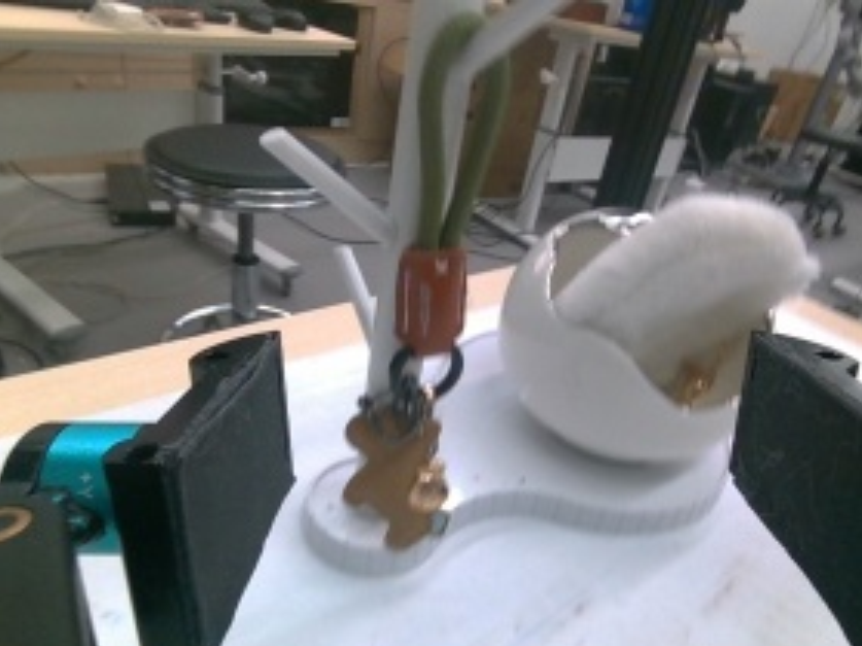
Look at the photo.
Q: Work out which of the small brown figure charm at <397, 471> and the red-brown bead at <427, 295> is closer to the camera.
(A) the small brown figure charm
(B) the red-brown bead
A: (B)
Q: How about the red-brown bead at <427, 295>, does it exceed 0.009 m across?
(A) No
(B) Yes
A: (B)
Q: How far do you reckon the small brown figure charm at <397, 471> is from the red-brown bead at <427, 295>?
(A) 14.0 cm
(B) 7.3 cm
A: (B)
